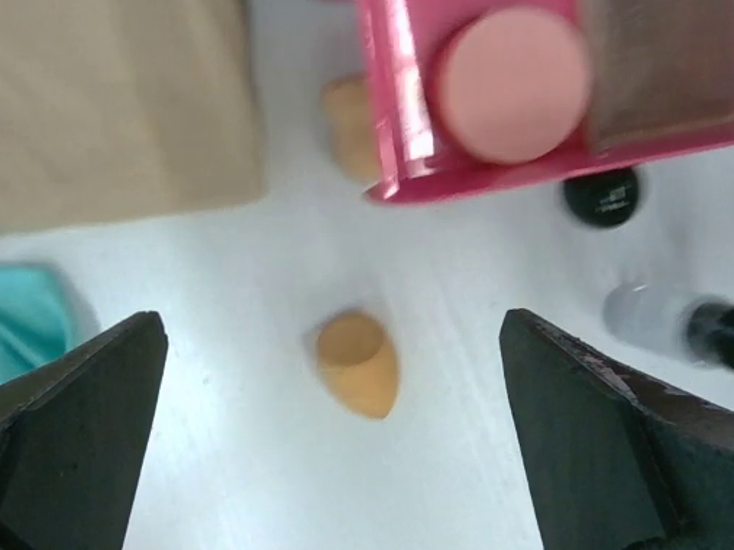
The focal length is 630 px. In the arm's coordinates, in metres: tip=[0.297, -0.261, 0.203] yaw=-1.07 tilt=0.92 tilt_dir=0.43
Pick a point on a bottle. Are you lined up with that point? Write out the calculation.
Bottle: at (676, 323)
Where the gripper would land if it went straight down: (303, 291)
Offset right in the picture ≈ 0.172 m
Offset up in the picture ≈ -0.014 m
Picture right, in the arm's axes = (cos(yaw), sin(yaw)) = (cos(-1.07), sin(-1.07)) = (0.480, -0.877)
Picture up, in the arm's axes = (-sin(yaw), cos(yaw)) = (0.877, 0.480)
Move = offset right × picture right + offset up × picture up = 0.172 × (0.480, -0.877) + (-0.014) × (0.877, 0.480) = (0.070, -0.158) m
Target = tip + move = (0.297, -0.261) + (0.070, -0.158) = (0.367, -0.419) m
Distance to move = √(0.070² + (-0.158)²) = 0.173 m
Lined up (within 0.02 m)? 0.173 ≥ 0.02, so no
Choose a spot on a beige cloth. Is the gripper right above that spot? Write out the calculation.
Beige cloth: at (3, 49)
Where the gripper would land if it went straight down: (303, 291)
Offset right in the picture ≈ -0.148 m
Offset up in the picture ≈ 0.121 m
Picture right, in the arm's axes = (cos(yaw), sin(yaw)) = (cos(-1.07), sin(-1.07)) = (0.480, -0.877)
Picture up, in the arm's axes = (-sin(yaw), cos(yaw)) = (0.877, 0.480)
Move = offset right × picture right + offset up × picture up = -0.148 × (0.480, -0.877) + 0.121 × (0.877, 0.480) = (0.035, 0.188) m
Target = tip + move = (0.297, -0.261) + (0.035, 0.188) = (0.332, -0.073) m
Distance to move = √(0.035² + 0.188²) = 0.191 m
Lined up (within 0.02 m)? 0.191 ≥ 0.02, so no
